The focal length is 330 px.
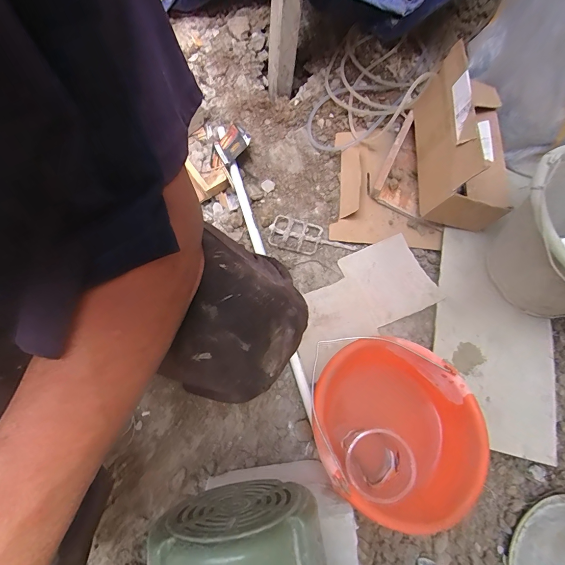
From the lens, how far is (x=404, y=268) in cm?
70.2

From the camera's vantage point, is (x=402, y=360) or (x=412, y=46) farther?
(x=412, y=46)

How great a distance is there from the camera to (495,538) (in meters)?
0.598

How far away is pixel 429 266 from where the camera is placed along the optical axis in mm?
745

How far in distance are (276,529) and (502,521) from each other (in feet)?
1.867

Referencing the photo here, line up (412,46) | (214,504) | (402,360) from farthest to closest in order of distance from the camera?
(412,46), (402,360), (214,504)

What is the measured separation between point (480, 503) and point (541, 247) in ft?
1.507

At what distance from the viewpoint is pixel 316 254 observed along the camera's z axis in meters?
0.759

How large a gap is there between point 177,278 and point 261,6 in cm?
115.5

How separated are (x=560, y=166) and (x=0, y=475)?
2.692 ft

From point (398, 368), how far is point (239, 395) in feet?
1.132

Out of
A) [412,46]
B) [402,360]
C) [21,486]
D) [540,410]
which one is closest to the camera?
[21,486]

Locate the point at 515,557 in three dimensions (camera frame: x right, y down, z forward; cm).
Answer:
(40.1, 47.4, 57.3)

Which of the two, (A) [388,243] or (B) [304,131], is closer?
(A) [388,243]

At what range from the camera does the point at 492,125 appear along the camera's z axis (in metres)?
0.727

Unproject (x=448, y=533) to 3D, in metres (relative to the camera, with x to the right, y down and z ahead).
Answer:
(0.297, 0.449, 0.596)

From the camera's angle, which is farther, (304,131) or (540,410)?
(304,131)

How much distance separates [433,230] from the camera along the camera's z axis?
2.431 feet

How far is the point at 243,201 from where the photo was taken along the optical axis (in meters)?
0.797

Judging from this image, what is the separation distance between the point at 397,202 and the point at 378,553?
2.243ft

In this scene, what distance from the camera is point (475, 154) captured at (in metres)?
0.591

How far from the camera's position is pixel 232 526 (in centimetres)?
28.3

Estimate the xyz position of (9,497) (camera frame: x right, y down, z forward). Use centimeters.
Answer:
(-13.4, 10.6, 16.4)
